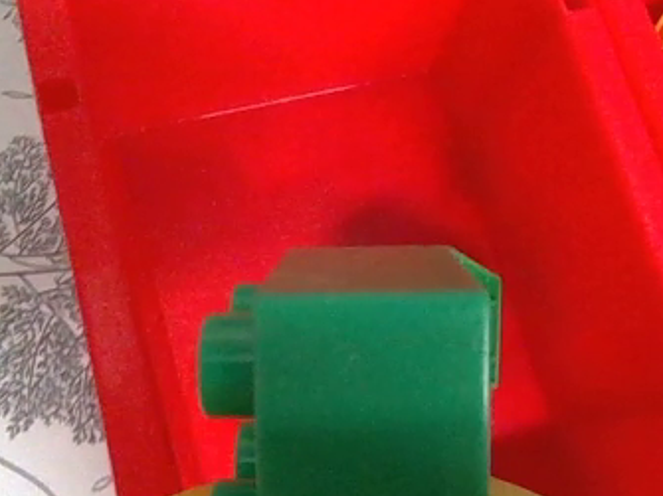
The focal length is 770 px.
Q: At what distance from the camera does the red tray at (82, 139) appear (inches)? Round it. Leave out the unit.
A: 6
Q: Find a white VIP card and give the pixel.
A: no white VIP card in view
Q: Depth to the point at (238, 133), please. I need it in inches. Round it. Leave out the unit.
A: 9
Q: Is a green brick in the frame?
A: yes
